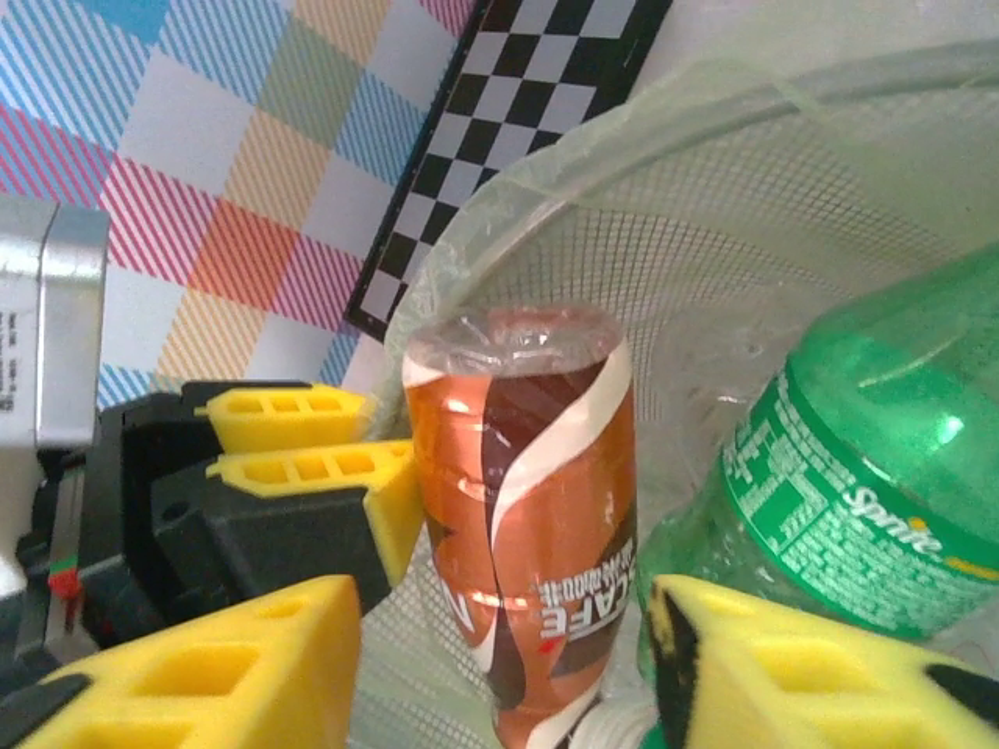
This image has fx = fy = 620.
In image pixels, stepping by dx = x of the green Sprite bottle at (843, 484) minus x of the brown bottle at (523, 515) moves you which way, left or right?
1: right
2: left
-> 1: right
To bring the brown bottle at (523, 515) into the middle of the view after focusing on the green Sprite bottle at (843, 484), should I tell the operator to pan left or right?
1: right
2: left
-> 2: left
